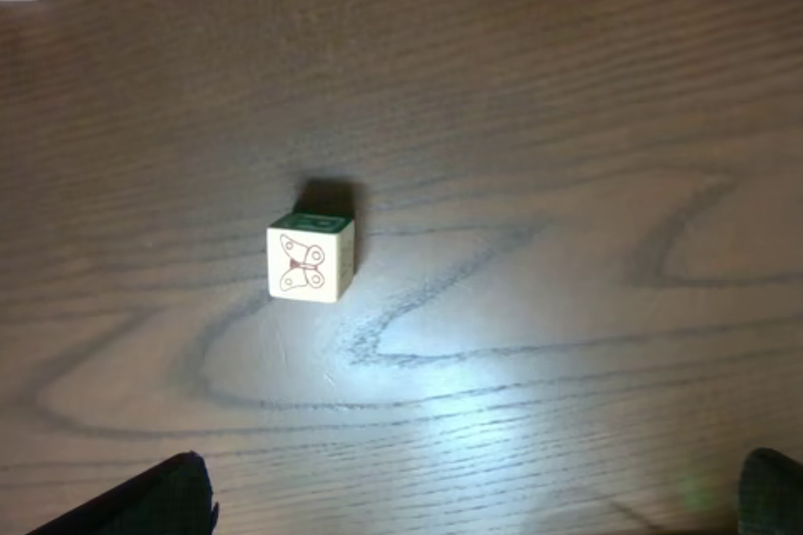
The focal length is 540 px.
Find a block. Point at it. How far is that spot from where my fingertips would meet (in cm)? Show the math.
Where the fingertips would meet: at (465, 492), depth ≈ 9.5 cm
Block: at (310, 237), depth ≈ 21.9 cm
Ahead = object depth - fingertip depth = 21.9 - 9.5 = 12.4 cm
Right of the fingertips ≈ -6.3 cm
Down from the fingertips ≈ -5.8 cm
Total distance = √(ahead² + right² + down²) = √(12.4² + (-6.3)² + (-5.8)²) = 15.1 cm
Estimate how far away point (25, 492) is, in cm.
31.3
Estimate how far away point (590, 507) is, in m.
0.30
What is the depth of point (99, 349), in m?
0.28
